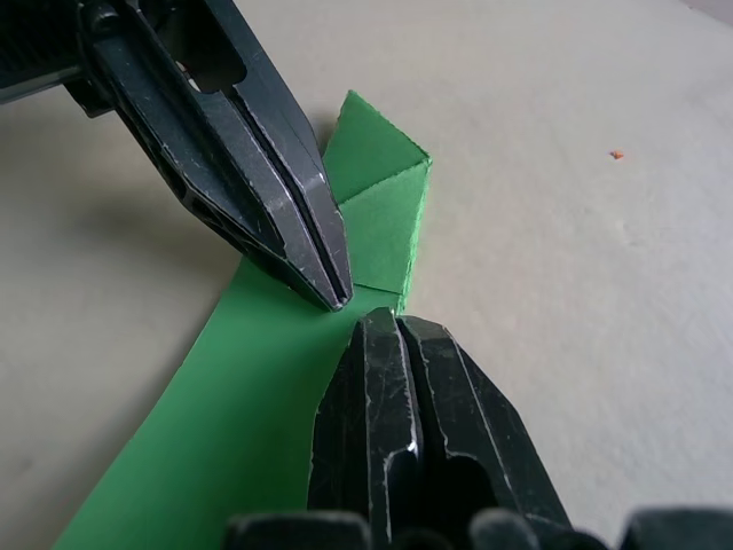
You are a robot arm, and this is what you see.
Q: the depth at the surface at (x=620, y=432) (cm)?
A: about 9.7 cm
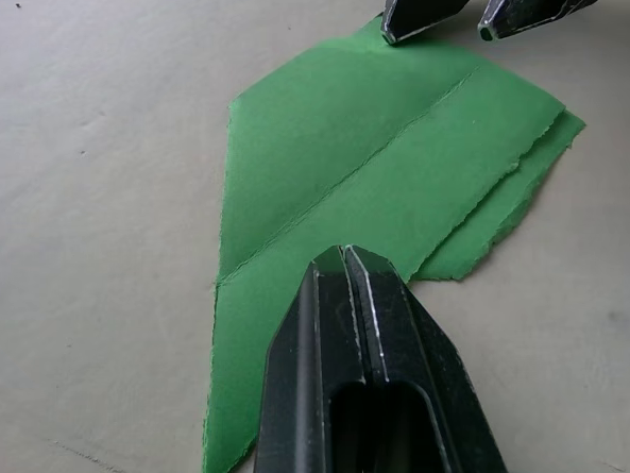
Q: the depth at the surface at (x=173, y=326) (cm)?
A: about 10.2 cm
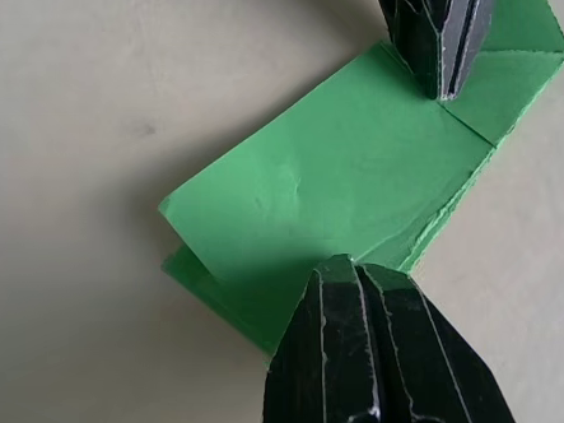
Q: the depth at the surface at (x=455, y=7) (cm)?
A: about 11.0 cm
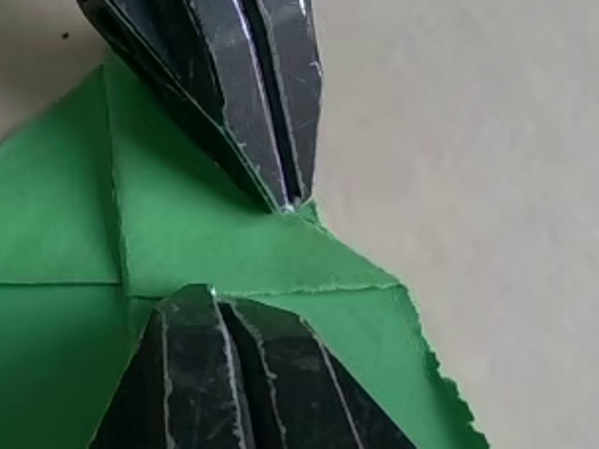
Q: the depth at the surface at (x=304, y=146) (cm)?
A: about 11.7 cm
